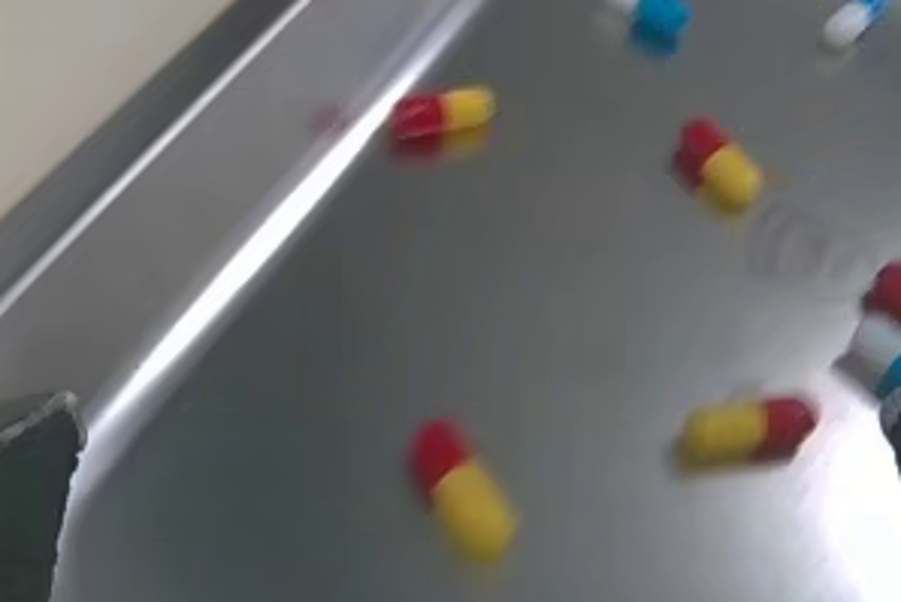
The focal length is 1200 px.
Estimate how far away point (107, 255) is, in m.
0.18
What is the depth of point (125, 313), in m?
0.18
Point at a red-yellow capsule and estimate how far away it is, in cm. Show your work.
Pixel: (715, 167)
Edge pixels: (683, 134), (751, 202)
Apparent size = sqrt((751 - 683)**2 + (202 - 134)**2) = 96 px
Real size ~ 1.9 cm
Distance from the camera = focal length * real size / apparent size = 1200 * 1.9 / 96 = 23.8 cm
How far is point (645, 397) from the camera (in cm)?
19.1
